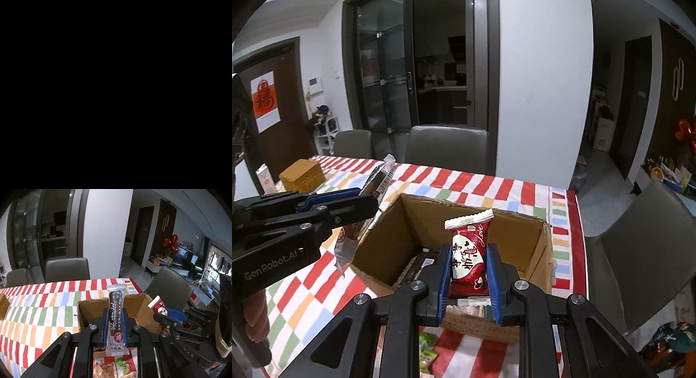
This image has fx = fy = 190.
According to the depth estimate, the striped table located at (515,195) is 54 cm from the camera.
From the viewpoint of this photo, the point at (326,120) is 163 cm away.
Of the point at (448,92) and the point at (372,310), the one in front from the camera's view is the point at (372,310).
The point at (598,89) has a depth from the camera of 259 cm.
